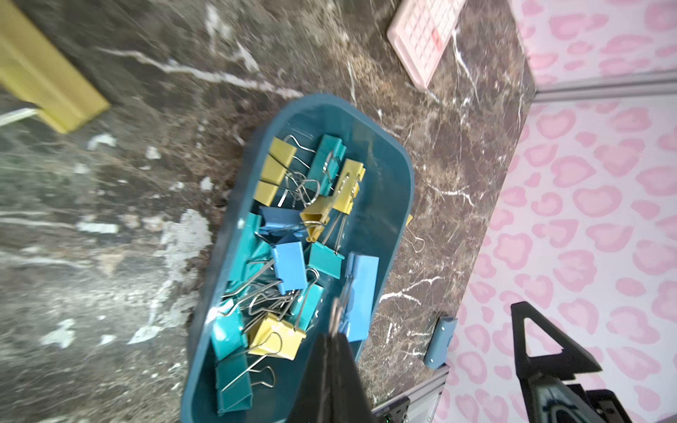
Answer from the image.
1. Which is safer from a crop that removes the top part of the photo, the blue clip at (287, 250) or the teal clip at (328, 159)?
The blue clip
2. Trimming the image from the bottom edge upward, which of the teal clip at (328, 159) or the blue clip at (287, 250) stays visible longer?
The teal clip
